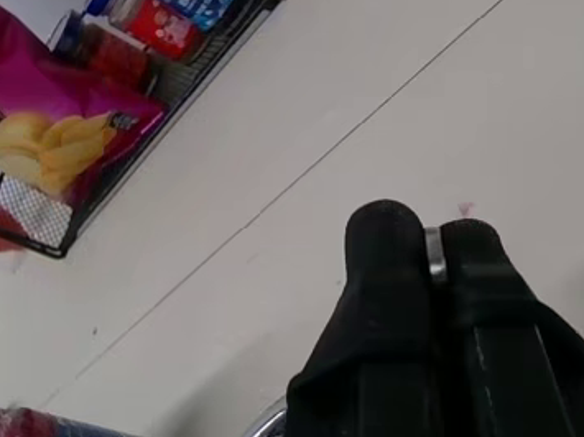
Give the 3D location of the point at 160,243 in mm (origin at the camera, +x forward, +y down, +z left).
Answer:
(374, 14, 73)

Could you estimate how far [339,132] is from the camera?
26.2cm

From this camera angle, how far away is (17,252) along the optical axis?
69.5 cm

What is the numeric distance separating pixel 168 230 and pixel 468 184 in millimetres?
223

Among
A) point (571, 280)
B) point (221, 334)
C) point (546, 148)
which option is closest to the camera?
point (571, 280)

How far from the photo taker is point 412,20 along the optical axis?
10.02 inches

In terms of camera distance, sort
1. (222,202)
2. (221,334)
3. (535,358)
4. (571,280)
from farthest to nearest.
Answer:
(222,202)
(221,334)
(571,280)
(535,358)

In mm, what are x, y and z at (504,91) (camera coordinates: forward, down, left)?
(192, -39, -65)

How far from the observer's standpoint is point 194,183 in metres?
0.371

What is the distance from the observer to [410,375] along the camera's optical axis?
6.2 centimetres

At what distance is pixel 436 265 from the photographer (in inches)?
3.31

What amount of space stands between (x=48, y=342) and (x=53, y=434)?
267 millimetres

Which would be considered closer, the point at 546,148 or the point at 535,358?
the point at 535,358

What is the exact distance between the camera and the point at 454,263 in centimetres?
8.2

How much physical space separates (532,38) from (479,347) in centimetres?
15.5

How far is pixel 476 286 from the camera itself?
0.241 feet

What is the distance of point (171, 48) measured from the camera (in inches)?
18.14

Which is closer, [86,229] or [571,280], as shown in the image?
[571,280]

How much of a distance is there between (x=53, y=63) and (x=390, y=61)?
28.5cm

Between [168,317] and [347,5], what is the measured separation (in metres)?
0.175

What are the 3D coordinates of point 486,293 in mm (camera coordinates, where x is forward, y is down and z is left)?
(71, 8, -22)

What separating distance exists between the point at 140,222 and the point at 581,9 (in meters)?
0.304

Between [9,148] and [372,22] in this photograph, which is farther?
[9,148]
